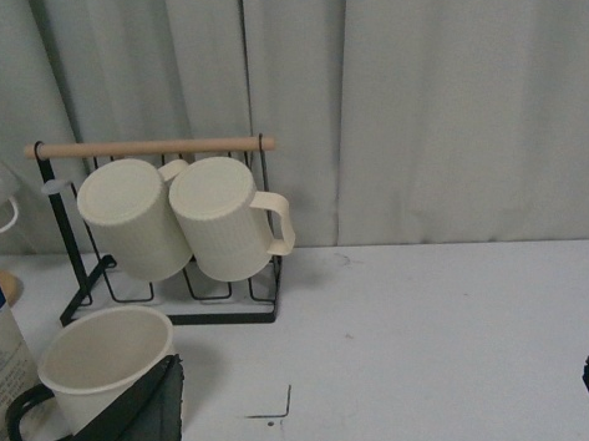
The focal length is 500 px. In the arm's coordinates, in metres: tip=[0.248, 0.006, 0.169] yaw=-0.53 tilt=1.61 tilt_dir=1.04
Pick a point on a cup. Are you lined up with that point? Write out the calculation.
Cup: at (122, 203)
Going straight down, the gripper lands: below the picture
Offset right in the picture: about -0.187 m
Offset up in the picture: about 0.315 m
Picture right, in the arm's axes = (cos(yaw), sin(yaw)) = (cos(-0.53), sin(-0.53)) = (0.863, -0.506)
Picture up, in the arm's axes = (-sin(yaw), cos(yaw)) = (0.506, 0.863)
Move = offset right * picture right + offset up * picture up = -0.187 * (0.863, -0.506) + 0.315 * (0.506, 0.863) = (-0.002, 0.366) m
New position = tip + move = (0.248, 0.006) + (-0.002, 0.366) = (0.246, 0.372) m
Distance to move = sqrt((-0.002)^2 + 0.366^2) = 0.366 m
Lined up (within 0.02 m)? 0.366 >= 0.02, so no
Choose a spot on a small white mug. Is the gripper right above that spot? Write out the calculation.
Small white mug: at (217, 202)
Going straight down, the gripper lands: below the picture
Offset right in the picture: about -0.105 m
Offset up in the picture: about 0.315 m
Picture right, in the arm's axes = (cos(yaw), sin(yaw)) = (cos(-0.53), sin(-0.53)) = (0.863, -0.506)
Picture up, in the arm's axes = (-sin(yaw), cos(yaw)) = (0.506, 0.863)
Move = offset right * picture right + offset up * picture up = -0.105 * (0.863, -0.506) + 0.315 * (0.506, 0.863) = (0.069, 0.325) m
New position = tip + move = (0.248, 0.006) + (0.069, 0.325) = (0.317, 0.331) m
Distance to move = sqrt(0.069^2 + 0.325^2) = 0.332 m
Lined up (within 0.02 m)? 0.332 >= 0.02, so no
